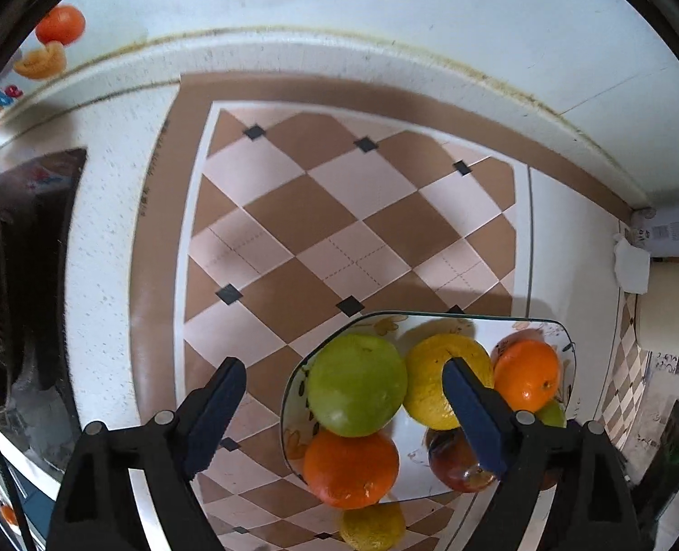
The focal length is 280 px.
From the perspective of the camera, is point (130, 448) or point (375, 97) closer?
point (130, 448)

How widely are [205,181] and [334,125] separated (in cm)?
10.3

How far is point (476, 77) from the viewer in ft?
0.52

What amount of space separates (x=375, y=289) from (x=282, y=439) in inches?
4.68

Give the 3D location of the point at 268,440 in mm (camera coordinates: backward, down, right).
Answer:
(-179, 124, -54)

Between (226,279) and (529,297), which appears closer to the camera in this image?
(226,279)

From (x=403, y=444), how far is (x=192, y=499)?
0.19 m

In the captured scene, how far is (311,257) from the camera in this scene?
0.605ft

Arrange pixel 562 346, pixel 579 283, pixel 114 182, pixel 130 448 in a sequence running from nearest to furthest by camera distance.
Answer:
pixel 130 448 → pixel 114 182 → pixel 562 346 → pixel 579 283

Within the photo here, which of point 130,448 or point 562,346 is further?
point 562,346

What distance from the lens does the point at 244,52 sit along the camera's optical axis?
0.490 ft

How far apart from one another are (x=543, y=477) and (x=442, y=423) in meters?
0.11

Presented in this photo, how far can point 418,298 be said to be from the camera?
195 mm

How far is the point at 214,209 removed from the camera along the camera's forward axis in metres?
0.17

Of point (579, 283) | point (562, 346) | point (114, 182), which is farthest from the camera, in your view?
point (579, 283)

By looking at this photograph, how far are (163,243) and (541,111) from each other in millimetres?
332

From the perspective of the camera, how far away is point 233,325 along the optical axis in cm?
17.7

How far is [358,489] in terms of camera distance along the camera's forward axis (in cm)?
12.8

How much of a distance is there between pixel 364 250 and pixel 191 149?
0.492ft

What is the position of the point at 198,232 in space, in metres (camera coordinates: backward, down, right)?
(-0.173, -0.030, -0.097)

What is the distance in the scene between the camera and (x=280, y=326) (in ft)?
0.59

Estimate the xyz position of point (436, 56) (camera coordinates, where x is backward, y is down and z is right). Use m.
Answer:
(-0.152, -0.166, 0.072)

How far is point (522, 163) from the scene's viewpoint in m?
0.21
